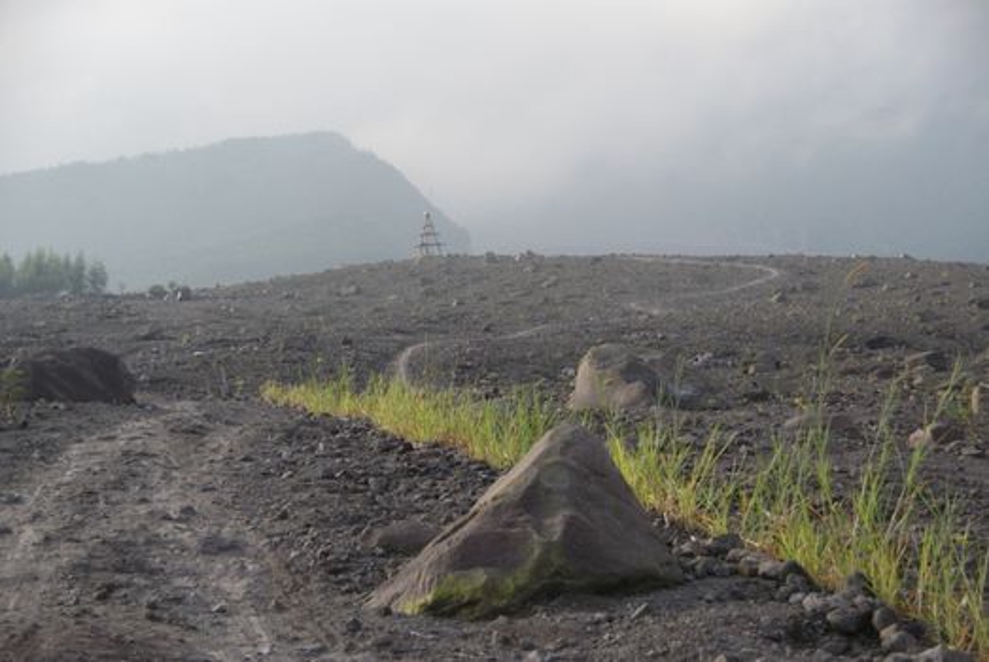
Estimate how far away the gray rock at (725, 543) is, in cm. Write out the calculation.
Opposite edges: (708, 548), (741, 539)
Physical span ≈ 15.5 cm
Span in pixels = √((741 - 708)² + (548 - 539)²) = 34 px
Focal length ≈ 1130 px
Distance = focal length · physical span / span in pixels = 1130 · 15.5 / 34 = 515.1 cm
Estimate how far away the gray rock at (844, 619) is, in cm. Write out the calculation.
Opposite edges: (825, 620), (868, 620)
Physical span ≈ 15.7 cm
Span in pixels = 868 - 825 = 43 px
Distance = focal length · physical span / span in pixels = 1130 · 15.7 / 43 = 412.6 cm
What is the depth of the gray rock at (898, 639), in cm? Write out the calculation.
Opposite edges: (880, 639), (917, 640)
Physical span ≈ 12.6 cm
Span in pixels = √((917 - 880)² + (640 - 639)²) = 37 px
Distance = focal length · physical span / span in pixels = 1130 · 12.6 / 37 = 384.8 cm
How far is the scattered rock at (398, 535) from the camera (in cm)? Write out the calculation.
Opposite edges: (370, 533), (431, 540)
Physical span ≈ 30.4 cm
Span in pixels = √((431 - 370)² + (540 - 533)²) = 61 px
Distance = focal length · physical span / span in pixels = 1130 · 30.4 / 61 = 563.1 cm
